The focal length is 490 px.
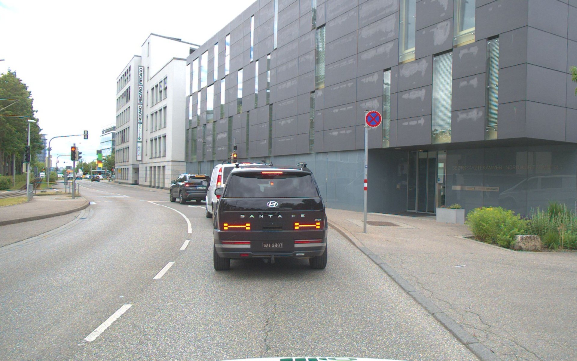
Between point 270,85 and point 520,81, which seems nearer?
point 520,81

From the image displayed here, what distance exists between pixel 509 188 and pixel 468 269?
12.3m

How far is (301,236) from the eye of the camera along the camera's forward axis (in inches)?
291

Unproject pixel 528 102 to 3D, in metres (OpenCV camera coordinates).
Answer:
(7.12, -2.16, 14.66)

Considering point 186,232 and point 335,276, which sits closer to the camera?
point 335,276

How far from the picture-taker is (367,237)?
38.6ft

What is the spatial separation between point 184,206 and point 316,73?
9711mm

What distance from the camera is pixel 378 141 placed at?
21134 mm

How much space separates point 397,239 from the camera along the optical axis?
37.8 feet

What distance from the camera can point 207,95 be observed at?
145 ft

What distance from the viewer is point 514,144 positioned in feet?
59.1

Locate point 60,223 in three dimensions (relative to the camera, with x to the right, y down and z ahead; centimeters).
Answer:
(-812, 152, 1693)

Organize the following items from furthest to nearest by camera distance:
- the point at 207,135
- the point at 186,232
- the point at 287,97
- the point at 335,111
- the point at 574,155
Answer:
the point at 207,135
the point at 287,97
the point at 335,111
the point at 574,155
the point at 186,232

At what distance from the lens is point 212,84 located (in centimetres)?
4326

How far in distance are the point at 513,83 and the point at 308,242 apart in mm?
10835

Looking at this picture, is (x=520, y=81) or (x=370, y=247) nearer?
(x=370, y=247)

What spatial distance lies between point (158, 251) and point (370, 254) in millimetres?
4408

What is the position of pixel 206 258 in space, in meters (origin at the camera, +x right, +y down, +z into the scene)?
(-1.67, 1.47, 9.31)

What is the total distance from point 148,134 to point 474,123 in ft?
196

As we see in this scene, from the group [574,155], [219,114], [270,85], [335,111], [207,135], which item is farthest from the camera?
[207,135]

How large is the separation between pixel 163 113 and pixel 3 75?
1785cm

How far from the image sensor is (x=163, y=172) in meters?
60.8

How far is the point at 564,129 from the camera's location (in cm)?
1577
